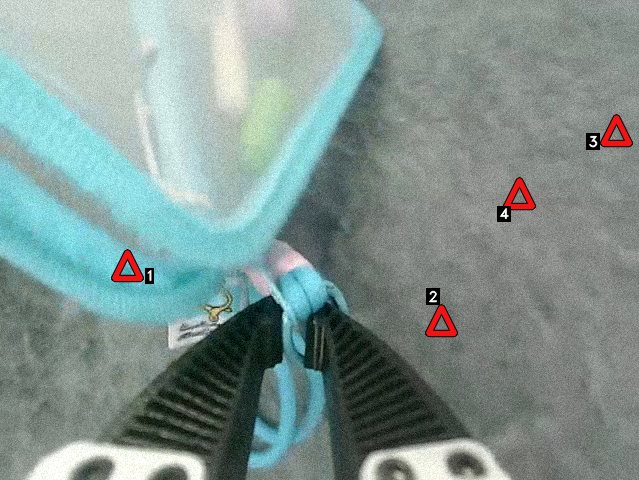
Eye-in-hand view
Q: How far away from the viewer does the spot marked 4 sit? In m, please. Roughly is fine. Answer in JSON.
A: {"value_m": 0.23}
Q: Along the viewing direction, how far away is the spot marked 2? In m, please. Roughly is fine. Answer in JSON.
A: {"value_m": 0.21}
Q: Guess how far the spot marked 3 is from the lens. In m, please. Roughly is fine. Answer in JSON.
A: {"value_m": 0.25}
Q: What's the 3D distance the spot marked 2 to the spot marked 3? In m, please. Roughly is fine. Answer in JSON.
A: {"value_m": 0.16}
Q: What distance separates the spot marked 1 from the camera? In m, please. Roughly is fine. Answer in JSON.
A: {"value_m": 0.12}
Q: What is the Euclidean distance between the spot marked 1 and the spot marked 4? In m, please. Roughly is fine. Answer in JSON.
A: {"value_m": 0.19}
